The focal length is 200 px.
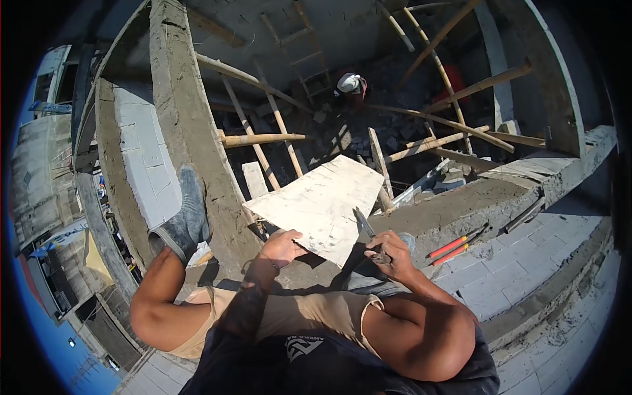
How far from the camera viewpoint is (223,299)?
36.4cm

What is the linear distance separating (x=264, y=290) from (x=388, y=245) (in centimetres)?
26.0

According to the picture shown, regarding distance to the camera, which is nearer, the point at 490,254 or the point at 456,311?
the point at 456,311

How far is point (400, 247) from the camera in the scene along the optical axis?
374 millimetres

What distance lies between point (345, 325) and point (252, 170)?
73.2cm

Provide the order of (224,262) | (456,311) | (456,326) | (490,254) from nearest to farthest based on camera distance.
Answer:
(456,326) < (456,311) < (224,262) < (490,254)

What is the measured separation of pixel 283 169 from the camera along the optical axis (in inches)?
138.97

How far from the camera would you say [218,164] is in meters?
0.702

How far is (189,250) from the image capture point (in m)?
0.456

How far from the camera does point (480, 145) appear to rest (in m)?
1.418

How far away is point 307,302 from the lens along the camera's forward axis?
17.53 inches

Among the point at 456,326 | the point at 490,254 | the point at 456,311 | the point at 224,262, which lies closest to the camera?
the point at 456,326

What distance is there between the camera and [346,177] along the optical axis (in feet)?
2.984

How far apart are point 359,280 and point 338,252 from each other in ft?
0.329

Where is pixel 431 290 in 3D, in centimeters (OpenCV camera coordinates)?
(23.7, 18.2, 34.8)

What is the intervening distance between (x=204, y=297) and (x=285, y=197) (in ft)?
1.232

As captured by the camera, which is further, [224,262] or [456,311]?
[224,262]

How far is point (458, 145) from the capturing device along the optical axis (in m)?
1.592

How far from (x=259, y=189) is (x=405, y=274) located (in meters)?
0.702

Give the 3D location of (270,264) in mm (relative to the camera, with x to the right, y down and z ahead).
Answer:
(-96, 122, 388)

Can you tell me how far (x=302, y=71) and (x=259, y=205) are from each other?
2046mm

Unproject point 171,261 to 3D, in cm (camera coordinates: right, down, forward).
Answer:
(-33.1, 13.1, 35.4)
